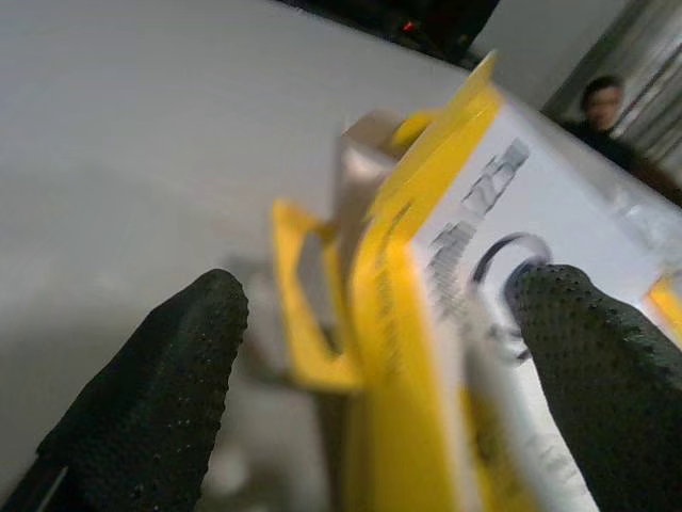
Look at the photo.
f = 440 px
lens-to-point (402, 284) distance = 113 mm
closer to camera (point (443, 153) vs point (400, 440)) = point (400, 440)
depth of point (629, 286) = 140 mm
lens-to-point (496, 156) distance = 130 mm
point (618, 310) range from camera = 77 mm
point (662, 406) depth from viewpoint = 62 mm
